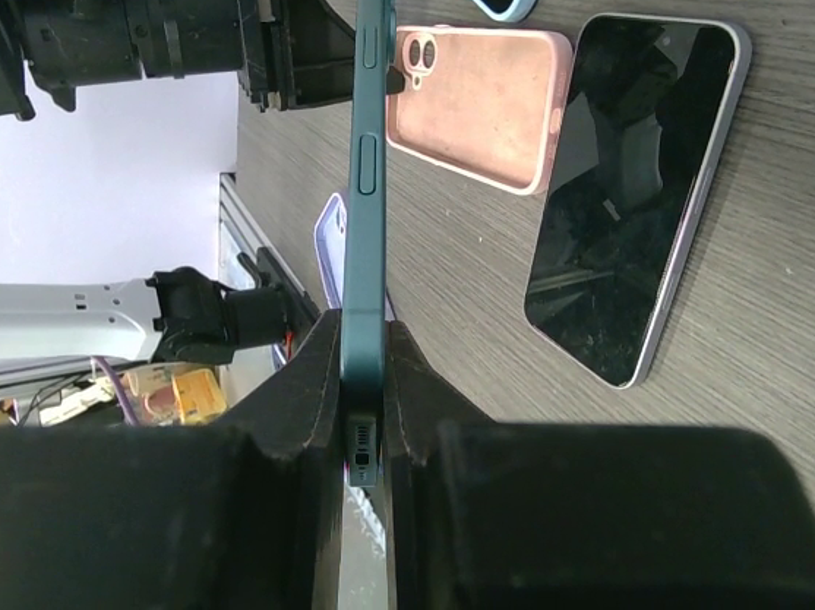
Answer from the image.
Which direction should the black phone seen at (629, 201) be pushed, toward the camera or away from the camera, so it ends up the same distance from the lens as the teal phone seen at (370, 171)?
toward the camera
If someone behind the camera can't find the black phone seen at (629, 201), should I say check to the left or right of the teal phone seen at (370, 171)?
right
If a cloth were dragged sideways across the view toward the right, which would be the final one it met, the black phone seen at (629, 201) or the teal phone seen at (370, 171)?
the black phone
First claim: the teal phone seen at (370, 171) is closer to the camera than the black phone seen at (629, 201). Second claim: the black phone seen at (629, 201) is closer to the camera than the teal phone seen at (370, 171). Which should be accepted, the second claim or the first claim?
the first claim
